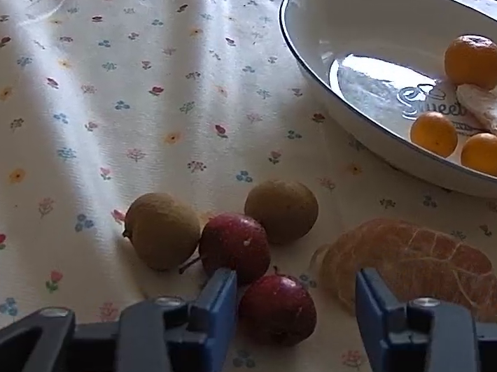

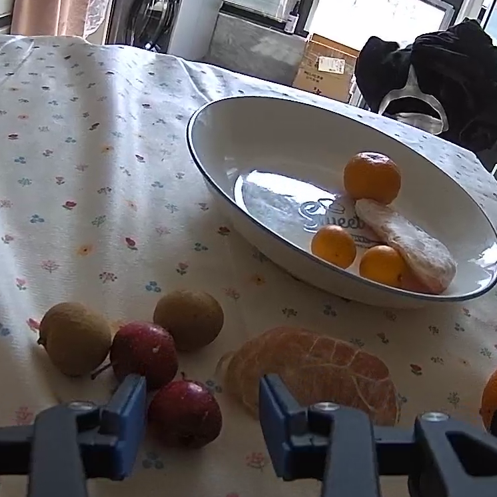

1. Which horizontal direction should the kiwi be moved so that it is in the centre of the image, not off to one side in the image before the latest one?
Right
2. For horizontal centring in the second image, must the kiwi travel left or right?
Right
